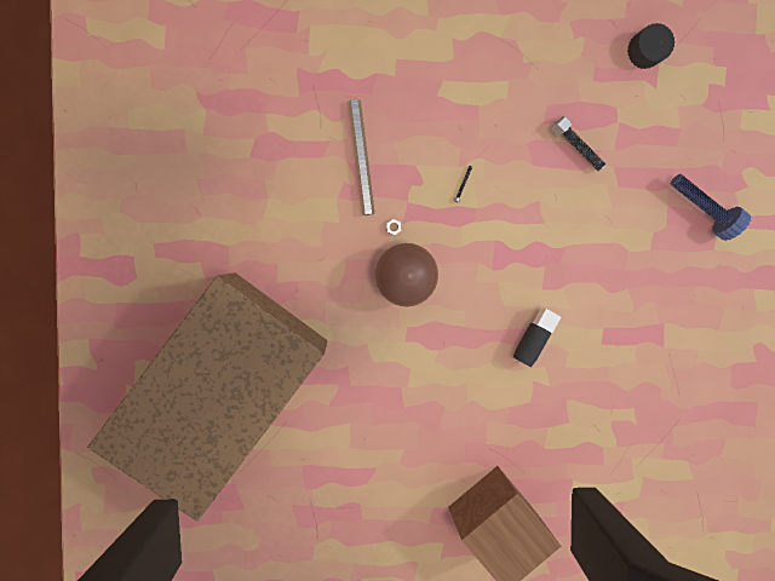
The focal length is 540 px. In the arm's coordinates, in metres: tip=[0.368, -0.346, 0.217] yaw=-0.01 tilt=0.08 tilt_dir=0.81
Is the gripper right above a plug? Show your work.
Plug: at (537, 337)
Spot straight below the gripper: (357, 340)
Gap right in the picture ≈ 0.124 m
Gap up in the picture ≈ 0.001 m
Picture right, in the arm's axes = (cos(yaw), sin(yaw)) = (cos(-0.01), sin(-0.01)) = (1.000, -0.010)
Picture up, in the arm's axes = (-sin(yaw), cos(yaw)) = (0.010, 1.000)
Move = gap right × picture right + gap up × picture up = 0.124 × (1.000, -0.010) + 0.001 × (0.010, 1.000) = (0.124, 0.000) m
Target = tip + move = (0.368, -0.346) + (0.124, 0.000) = (0.492, -0.346) m
Length of the move = √(0.124² + 0.000²) = 0.124 m
Lined up (within 0.02 m)? 0.124 ≥ 0.02, so no
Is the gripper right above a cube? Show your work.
Cube: at (501, 528)
Spot straight below the gripper: (357, 340)
Gap right in the picture ≈ 0.090 m
Gap up in the picture ≈ -0.119 m
Picture right, in the arm's axes = (cos(yaw), sin(yaw)) = (cos(-0.01), sin(-0.01)) = (1.000, -0.010)
Picture up, in the arm's axes = (-sin(yaw), cos(yaw)) = (0.010, 1.000)
Move = gap right × picture right + gap up × picture up = 0.090 × (1.000, -0.010) + (-0.119) × (0.010, 1.000) = (0.089, -0.120) m
Target = tip + move = (0.368, -0.346) + (0.089, -0.120) = (0.457, -0.466) m
Length of the move = √(0.089² + (-0.120)²) = 0.149 m
Lined up (within 0.02 m)? 0.149 ≥ 0.02, so no
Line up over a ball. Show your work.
Ball: at (406, 275)
Spot straight below the gripper: (357, 340)
Gap right in the picture ≈ 0.031 m
Gap up in the picture ≈ 0.047 m
Picture right, in the arm's axes = (cos(yaw), sin(yaw)) = (cos(-0.01), sin(-0.01)) = (1.000, -0.010)
Picture up, in the arm's axes = (-sin(yaw), cos(yaw)) = (0.010, 1.000)
Move = gap right × picture right + gap up × picture up = 0.031 × (1.000, -0.010) + 0.047 × (0.010, 1.000) = (0.031, 0.047) m
Target = tip + move = (0.368, -0.346) + (0.031, 0.047) = (0.399, -0.299) m
Length of the move = √(0.031² + 0.047²) = 0.056 m
Already lined up (within 0.02 m)? 0.056 ≥ 0.02, so no
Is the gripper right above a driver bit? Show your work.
Driver bit: at (361, 156)
Spot straight below the gripper: (357, 340)
Gap right in the picture ≈ 0.005 m
Gap up in the picture ≈ 0.127 m
Picture right, in the arm's axes = (cos(yaw), sin(yaw)) = (cos(-0.01), sin(-0.01)) = (1.000, -0.010)
Picture up, in the arm's axes = (-sin(yaw), cos(yaw)) = (0.010, 1.000)
Move = gap right × picture right + gap up × picture up = 0.005 × (1.000, -0.010) + 0.127 × (0.010, 1.000) = (0.006, 0.127) m
Target = tip + move = (0.368, -0.346) + (0.006, 0.127) = (0.374, -0.219) m
Length of the move = √(0.006² + 0.127²) = 0.127 m
Lined up (within 0.02 m)? 0.127 ≥ 0.02, so no
